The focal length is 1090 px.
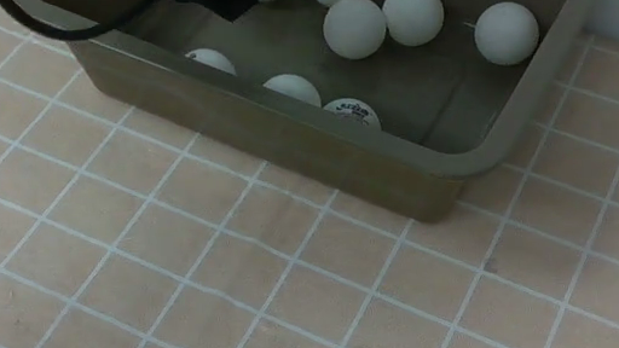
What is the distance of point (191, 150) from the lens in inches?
26.31

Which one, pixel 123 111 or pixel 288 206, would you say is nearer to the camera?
pixel 288 206

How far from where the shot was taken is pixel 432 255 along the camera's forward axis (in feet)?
2.027

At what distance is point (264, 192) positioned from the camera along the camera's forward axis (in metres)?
0.647

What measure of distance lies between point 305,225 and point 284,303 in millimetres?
54

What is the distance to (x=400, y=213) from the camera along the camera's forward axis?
63.4 centimetres

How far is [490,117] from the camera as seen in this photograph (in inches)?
26.98

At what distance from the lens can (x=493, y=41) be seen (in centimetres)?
68.8

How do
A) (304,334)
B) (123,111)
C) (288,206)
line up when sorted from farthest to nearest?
(123,111), (288,206), (304,334)

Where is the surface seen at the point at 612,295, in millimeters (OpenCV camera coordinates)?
(165, 66, 601)

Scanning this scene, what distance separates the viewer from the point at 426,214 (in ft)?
2.034

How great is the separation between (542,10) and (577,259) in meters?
0.176

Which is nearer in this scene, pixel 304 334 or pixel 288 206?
pixel 304 334

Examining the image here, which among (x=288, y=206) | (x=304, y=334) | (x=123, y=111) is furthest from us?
(x=123, y=111)

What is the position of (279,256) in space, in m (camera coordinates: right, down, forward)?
(-0.017, 0.047, 0.618)

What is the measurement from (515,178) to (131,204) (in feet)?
0.748

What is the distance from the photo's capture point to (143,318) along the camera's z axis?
59.3 cm

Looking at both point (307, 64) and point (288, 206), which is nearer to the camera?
point (288, 206)

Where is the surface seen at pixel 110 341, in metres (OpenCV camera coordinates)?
(-0.106, 0.089, 0.584)

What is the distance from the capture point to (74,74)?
0.709 m

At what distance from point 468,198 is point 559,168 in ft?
0.199

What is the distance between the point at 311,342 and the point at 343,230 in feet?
0.248

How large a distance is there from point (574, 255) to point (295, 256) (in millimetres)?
156
